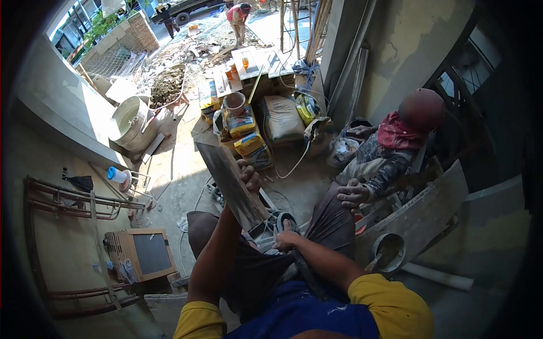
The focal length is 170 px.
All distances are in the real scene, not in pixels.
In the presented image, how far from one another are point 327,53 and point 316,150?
3.597 ft

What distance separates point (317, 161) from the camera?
6.124 feet

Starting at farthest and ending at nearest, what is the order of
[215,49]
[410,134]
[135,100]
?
1. [215,49]
2. [135,100]
3. [410,134]

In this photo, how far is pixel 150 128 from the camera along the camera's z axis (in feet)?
7.02

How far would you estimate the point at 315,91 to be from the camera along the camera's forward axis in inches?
78.50

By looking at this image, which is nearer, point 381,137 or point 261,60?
point 381,137

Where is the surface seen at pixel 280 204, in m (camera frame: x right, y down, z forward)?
(0.100, 0.386, 1.934)

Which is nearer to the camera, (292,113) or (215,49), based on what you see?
(292,113)

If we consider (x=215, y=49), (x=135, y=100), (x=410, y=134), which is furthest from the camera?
(x=215, y=49)

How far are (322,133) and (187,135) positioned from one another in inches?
72.22

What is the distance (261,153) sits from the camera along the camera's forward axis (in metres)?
1.83

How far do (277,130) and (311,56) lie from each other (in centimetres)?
131.2

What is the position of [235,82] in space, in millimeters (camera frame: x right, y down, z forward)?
(-422, -1026, 1813)

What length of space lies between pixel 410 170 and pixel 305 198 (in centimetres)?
169.2

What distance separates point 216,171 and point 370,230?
619 millimetres

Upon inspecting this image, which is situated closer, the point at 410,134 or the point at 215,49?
the point at 410,134

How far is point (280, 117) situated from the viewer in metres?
1.81

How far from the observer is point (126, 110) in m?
2.05

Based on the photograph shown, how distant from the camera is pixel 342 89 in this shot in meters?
1.64

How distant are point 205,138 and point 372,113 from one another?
2.07 metres

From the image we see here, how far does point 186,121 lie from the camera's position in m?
2.40

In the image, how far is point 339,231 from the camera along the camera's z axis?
487 millimetres

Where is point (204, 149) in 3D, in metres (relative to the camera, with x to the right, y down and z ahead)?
(-0.135, -0.042, 0.331)
